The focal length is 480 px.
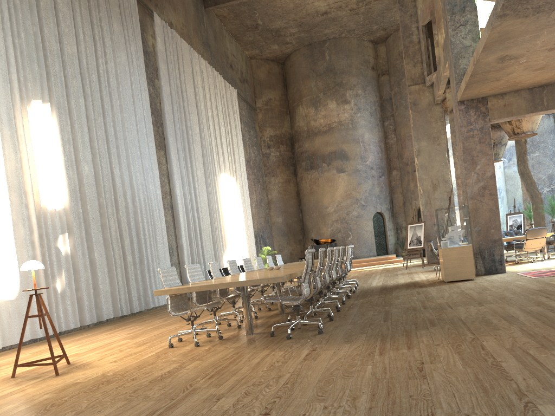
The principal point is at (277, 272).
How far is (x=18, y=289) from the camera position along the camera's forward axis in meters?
7.94

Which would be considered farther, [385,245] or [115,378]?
[385,245]

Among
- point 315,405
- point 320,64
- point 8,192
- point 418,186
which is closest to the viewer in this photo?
point 315,405

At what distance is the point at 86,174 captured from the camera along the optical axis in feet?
33.3

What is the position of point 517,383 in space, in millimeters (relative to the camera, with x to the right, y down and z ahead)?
(1517, 703, 3005)

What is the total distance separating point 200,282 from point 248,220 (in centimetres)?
1483

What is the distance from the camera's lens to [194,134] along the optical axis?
637 inches

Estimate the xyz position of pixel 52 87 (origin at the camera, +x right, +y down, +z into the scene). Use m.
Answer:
(-4.42, -3.63, 9.34)

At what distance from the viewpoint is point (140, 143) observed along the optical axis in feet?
40.9

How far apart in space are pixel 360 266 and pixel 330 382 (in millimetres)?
18755

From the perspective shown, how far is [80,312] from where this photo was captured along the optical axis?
947 cm

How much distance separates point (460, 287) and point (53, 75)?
8839 millimetres

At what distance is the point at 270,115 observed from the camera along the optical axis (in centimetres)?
2570

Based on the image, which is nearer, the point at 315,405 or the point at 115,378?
the point at 315,405

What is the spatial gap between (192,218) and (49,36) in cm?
665

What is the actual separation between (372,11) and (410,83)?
681 cm

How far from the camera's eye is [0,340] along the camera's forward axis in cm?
754

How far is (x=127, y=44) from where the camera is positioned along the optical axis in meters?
12.4

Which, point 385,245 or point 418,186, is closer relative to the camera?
point 418,186

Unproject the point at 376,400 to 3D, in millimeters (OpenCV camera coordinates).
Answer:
(627, 814, 3021)

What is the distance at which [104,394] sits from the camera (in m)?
4.07

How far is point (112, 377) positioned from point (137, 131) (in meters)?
9.29

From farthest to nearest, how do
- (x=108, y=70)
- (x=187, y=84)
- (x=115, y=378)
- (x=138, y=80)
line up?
(x=187, y=84) → (x=138, y=80) → (x=108, y=70) → (x=115, y=378)
